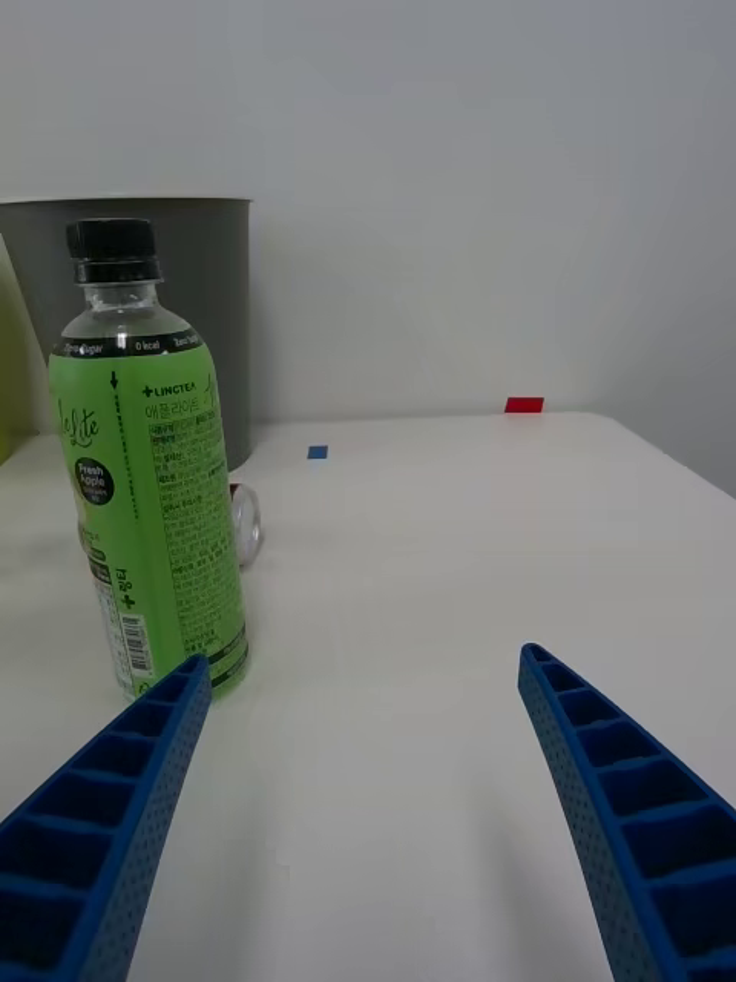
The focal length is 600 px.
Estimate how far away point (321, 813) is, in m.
0.228
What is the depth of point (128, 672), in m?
0.266
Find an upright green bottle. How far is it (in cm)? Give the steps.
Pixel: (144, 507)
Edges: (67, 470), (224, 439)
Apparent span = sqrt((224 - 67)^2 + (470 - 439)^2) = 160 px
True span: about 6.1 cm
Distance = focal length * true span / apparent span = 600 * 6.1 / 160 = 22.9 cm
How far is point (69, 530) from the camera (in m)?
0.450
